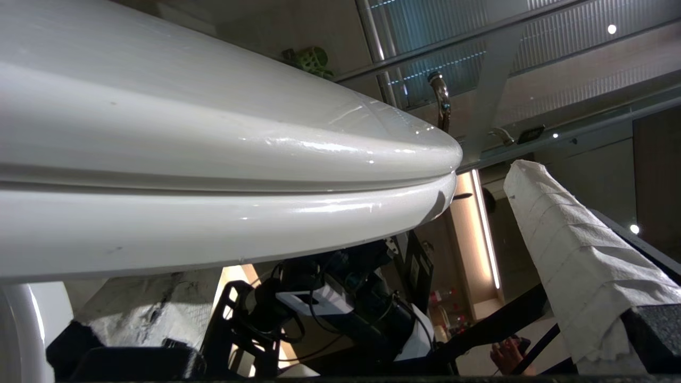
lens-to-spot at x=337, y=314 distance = 0.611 m.
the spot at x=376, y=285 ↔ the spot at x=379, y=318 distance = 0.068 m.
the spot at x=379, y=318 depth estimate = 0.619 m.
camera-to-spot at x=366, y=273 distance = 0.594 m.
